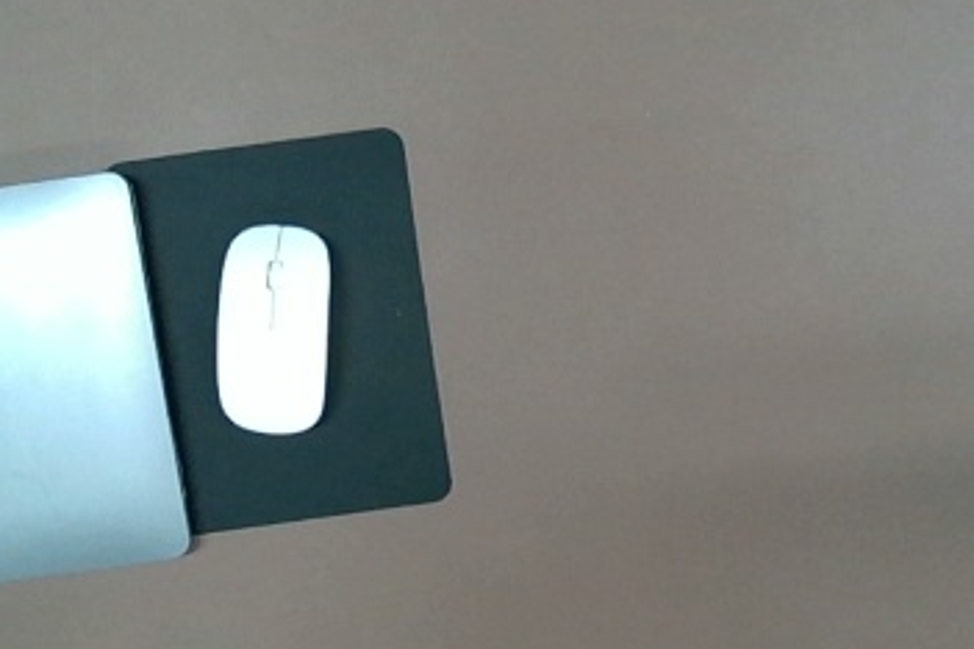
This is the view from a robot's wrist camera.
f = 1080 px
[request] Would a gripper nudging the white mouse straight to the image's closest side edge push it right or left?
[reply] Left
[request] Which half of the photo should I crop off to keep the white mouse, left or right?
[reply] Right
